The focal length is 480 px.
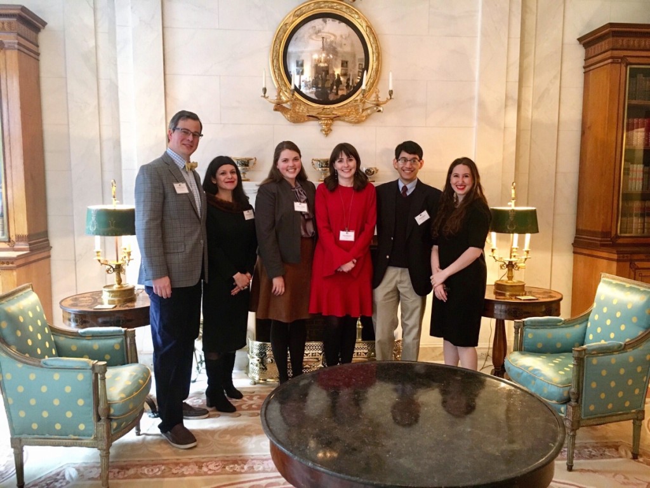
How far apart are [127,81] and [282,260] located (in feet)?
6.40

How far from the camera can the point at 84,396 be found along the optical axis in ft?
6.84

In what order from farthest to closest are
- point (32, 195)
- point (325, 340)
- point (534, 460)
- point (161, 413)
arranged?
point (32, 195) > point (325, 340) > point (161, 413) > point (534, 460)

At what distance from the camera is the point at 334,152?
2.79 meters

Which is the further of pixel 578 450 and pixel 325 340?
pixel 325 340

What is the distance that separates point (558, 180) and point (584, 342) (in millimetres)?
1664

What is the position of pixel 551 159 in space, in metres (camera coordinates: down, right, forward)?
(-0.69, 1.85, 3.93)

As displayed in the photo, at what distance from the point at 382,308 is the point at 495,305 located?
0.80m

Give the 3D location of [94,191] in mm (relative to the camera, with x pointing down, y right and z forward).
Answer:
(-405, -1783, 3725)

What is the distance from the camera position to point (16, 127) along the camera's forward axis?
11.1 ft

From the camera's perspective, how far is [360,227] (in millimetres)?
2846

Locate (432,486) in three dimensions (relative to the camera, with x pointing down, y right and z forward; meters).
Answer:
(0.65, 0.29, 1.30)

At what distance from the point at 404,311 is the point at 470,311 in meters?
0.39

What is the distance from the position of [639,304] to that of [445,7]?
2555 mm

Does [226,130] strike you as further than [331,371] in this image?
Yes

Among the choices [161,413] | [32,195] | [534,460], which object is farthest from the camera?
[32,195]

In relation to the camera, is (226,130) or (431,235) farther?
(226,130)

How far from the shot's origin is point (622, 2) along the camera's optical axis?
386 cm

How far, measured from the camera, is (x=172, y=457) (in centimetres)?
242

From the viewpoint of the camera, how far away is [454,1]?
12.2ft

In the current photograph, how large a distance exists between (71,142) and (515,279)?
3.63 meters

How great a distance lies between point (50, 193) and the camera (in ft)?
12.2

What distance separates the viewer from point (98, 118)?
367 cm
